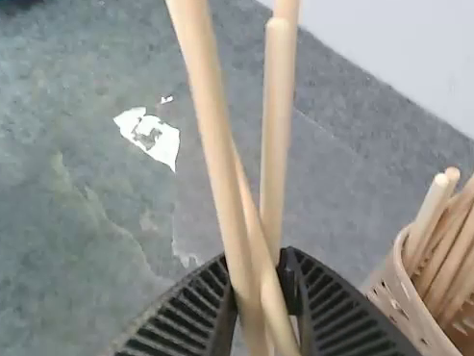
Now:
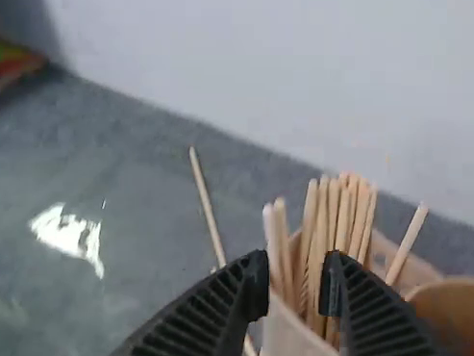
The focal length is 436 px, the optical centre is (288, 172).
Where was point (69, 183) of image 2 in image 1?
[157, 77]
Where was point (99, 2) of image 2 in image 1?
out of view
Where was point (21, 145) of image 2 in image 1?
[110, 24]
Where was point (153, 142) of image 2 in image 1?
[250, 47]
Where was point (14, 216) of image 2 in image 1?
[97, 103]
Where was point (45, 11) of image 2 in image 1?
out of view
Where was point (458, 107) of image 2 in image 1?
out of view
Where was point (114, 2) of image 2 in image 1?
out of view
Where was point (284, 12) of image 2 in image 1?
out of view
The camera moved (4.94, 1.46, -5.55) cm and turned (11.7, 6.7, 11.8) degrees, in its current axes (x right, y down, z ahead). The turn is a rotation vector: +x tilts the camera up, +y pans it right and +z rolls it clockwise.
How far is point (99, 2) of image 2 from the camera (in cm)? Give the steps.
Match in image 1: out of view, so can't triangulate
Estimated depth: about 46.5 cm
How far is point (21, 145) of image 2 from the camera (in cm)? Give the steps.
Match in image 1: (110, 24)
Lens distortion: small
Corrected for the turn = (110, 24) rotated by (-11.7, -6.7, -11.8) degrees = (37, 157)
Shift in x = 37 - 21 = 16 px
Pixels from centre = 37 - 288 = -251 px
Depth = (focal length * move right - pixels from centre * move ahead) / shift = (436 * 4.94 - (-251) * (-5.55)) / 16 = (2153.84 - 1393.05) / 16 = 760.79 / 16 = 47.5 cm
